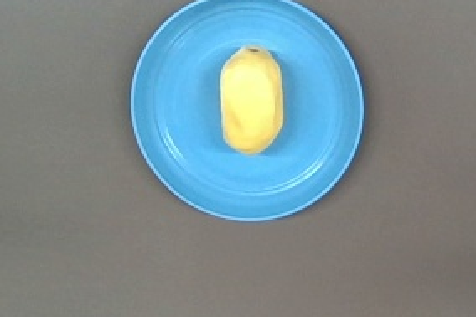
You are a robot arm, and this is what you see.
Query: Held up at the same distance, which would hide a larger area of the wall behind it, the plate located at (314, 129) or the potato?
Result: the plate
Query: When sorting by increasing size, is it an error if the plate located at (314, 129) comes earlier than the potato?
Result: yes
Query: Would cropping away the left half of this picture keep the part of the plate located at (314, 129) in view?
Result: yes
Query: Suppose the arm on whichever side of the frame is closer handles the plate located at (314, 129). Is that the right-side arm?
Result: yes
